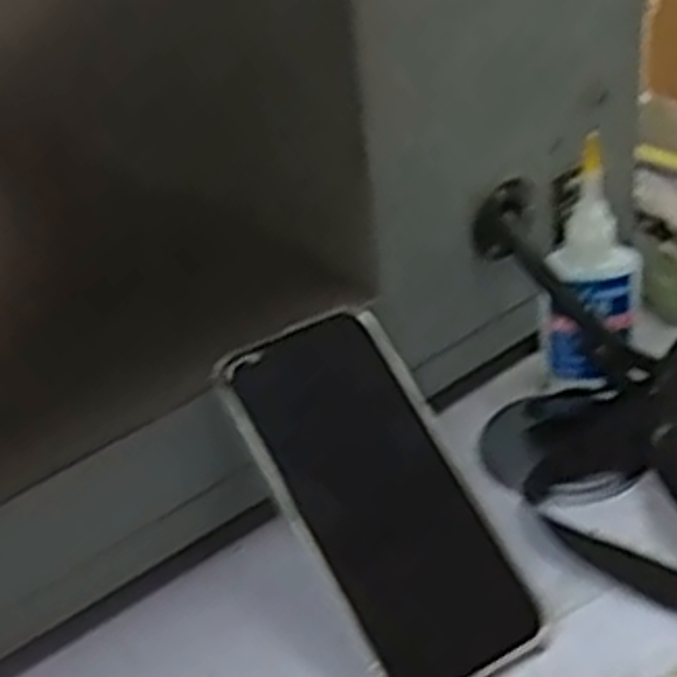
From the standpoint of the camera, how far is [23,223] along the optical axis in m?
0.618

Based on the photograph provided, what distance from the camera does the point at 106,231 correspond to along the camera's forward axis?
60.3 cm

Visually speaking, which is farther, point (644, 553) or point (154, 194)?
point (154, 194)

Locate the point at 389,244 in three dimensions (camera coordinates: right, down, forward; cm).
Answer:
(2.2, -4.1, 51.5)

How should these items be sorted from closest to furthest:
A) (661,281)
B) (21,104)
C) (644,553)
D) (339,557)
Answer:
(339,557), (644,553), (661,281), (21,104)

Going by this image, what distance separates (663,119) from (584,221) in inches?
9.24

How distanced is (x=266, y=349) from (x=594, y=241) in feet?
0.571

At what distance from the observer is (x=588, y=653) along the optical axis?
0.459m

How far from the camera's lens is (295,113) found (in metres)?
0.516

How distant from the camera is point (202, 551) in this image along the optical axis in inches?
20.37

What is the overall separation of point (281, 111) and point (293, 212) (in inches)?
2.32

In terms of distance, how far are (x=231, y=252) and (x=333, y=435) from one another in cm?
13.0

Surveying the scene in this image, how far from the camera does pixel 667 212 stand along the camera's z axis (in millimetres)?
665

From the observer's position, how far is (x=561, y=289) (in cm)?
55.8

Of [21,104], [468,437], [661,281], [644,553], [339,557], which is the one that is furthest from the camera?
[21,104]

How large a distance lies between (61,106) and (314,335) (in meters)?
0.265

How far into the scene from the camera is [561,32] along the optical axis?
0.550 metres

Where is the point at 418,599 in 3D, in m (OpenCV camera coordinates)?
(0.032, 0.104, 0.456)

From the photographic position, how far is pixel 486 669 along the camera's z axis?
458mm

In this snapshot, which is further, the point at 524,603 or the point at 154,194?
the point at 154,194

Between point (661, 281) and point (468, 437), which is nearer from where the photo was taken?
point (468, 437)

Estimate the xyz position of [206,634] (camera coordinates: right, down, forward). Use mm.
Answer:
(-56, 126, 486)

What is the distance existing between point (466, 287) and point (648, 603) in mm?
171
